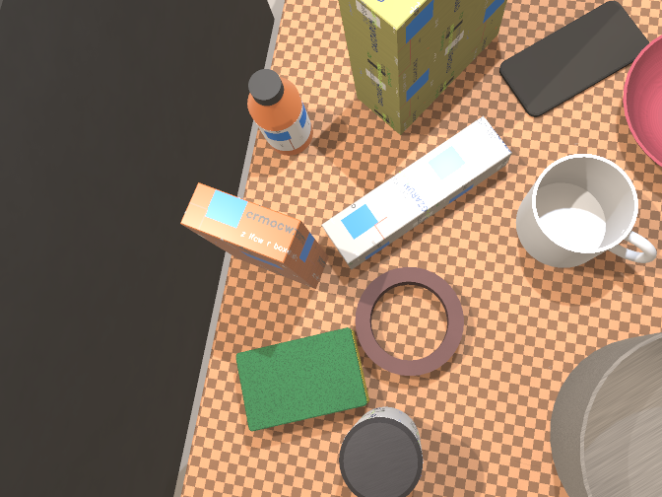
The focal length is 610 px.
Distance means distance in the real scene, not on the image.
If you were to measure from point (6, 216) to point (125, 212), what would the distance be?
0.257 metres

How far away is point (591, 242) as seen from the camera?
596 millimetres

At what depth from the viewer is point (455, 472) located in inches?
22.68

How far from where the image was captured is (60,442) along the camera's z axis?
0.844 meters

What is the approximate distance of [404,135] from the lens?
645 millimetres

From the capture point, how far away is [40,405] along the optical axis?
2.576 ft

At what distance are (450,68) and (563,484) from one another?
0.414m

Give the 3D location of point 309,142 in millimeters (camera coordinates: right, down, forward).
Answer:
(-23, -115, 655)

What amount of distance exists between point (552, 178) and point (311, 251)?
0.824 ft

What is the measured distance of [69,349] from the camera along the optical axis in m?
0.830

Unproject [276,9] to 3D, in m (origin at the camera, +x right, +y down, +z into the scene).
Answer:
(-0.134, -0.591, 1.500)

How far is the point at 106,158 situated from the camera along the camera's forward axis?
84.7 centimetres

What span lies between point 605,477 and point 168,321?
0.815m

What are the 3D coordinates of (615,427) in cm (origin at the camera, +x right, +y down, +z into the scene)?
(26.8, 16.8, 56.2)

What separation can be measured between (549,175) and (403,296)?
184 mm

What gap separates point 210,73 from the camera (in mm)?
1155

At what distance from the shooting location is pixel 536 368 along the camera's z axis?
1.917 ft
